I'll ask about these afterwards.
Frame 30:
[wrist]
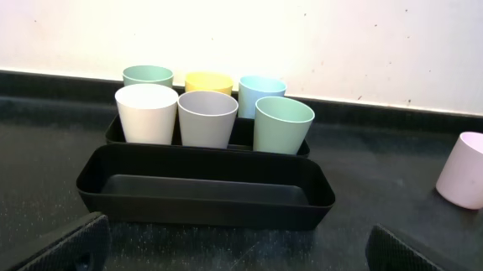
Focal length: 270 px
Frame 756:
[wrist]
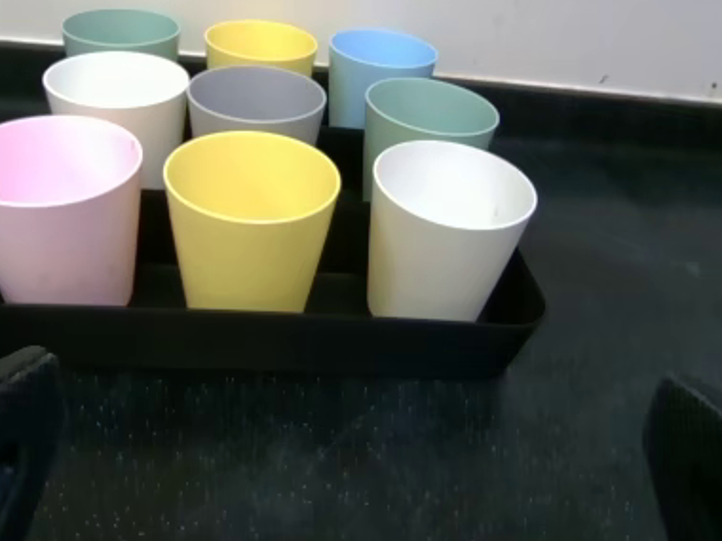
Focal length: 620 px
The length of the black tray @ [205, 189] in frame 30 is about 26.2 centimetres.
